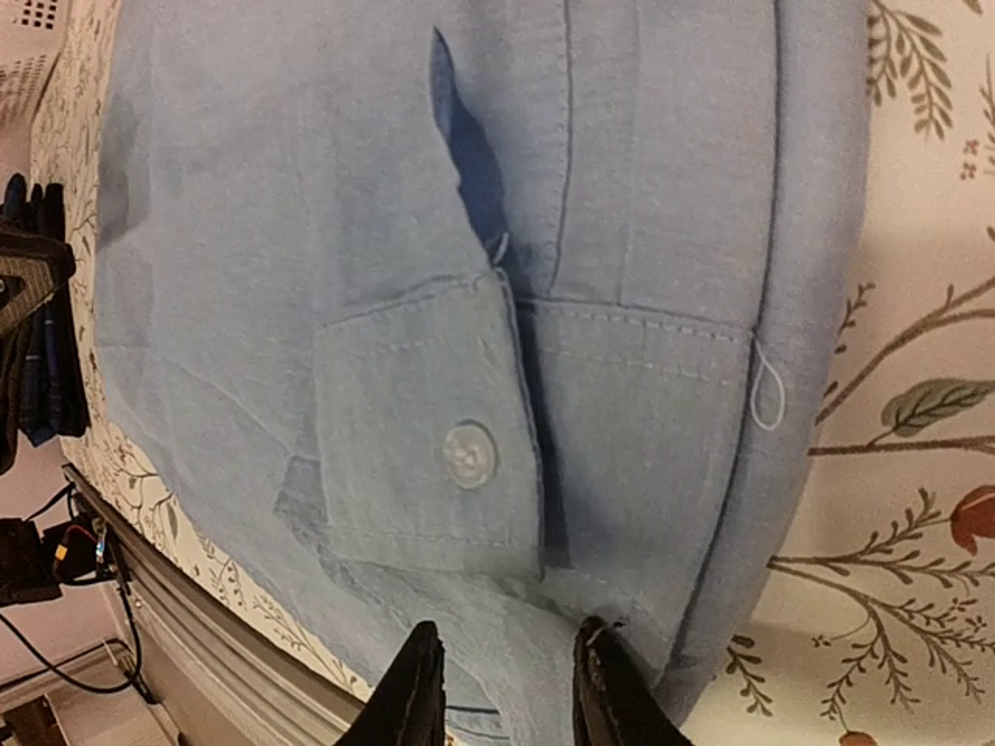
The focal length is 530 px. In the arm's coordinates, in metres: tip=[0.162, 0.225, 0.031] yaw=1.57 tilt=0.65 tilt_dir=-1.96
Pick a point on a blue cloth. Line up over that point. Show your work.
Blue cloth: pixel (398, 221)
Where the gripper would land: (533, 616)
Gap right in the picture ≈ -0.032 m
Gap up in the picture ≈ 0.080 m
Picture right, in the arm's axes = (cos(yaw), sin(yaw)) = (cos(1.57), sin(1.57)) = (0.001, 1.000)
Picture up, in the arm's axes = (-sin(yaw), cos(yaw)) = (-1.000, 0.001)
Move = gap right × picture right + gap up × picture up = -0.032 × (0.001, 1.000) + 0.080 × (-1.000, 0.001) = (-0.080, -0.032) m
Target = tip + move = (0.162, 0.225) + (-0.080, -0.032) = (0.082, 0.193) m
Distance to move = √((-0.080)² + (-0.032)²) = 0.086 m
Lined up before moving (within 0.02 m)? 0.086 ≥ 0.02, so no
